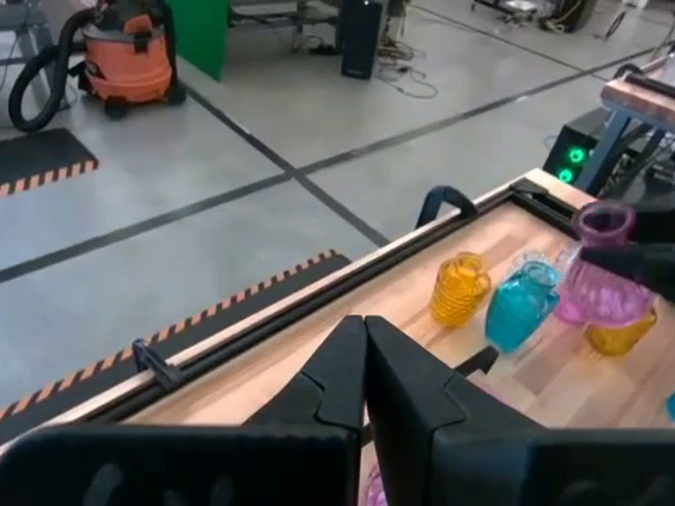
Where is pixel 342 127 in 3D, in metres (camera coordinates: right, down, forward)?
(0.030, -0.841, 3.055)

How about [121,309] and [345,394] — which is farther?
[121,309]

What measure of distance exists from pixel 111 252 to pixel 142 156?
78.2 centimetres

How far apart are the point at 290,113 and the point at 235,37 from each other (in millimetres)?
1443

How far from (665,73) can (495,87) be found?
2.40 m

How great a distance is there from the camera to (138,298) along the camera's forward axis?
1.71 meters

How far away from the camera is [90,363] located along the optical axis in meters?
1.48

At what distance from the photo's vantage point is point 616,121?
1.69 m

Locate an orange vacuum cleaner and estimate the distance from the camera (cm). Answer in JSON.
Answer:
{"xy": [134, 63], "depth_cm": 263.0}

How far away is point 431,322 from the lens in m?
0.66

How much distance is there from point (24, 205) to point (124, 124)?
0.88 meters

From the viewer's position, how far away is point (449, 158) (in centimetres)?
293.7

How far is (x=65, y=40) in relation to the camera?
2456 mm

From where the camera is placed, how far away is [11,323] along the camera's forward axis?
154.2 centimetres

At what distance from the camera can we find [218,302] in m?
1.75

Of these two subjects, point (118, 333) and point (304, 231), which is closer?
point (118, 333)

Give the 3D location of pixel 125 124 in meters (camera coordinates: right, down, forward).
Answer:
(-1.260, -0.765, 2.669)

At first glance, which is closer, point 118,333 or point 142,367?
point 142,367
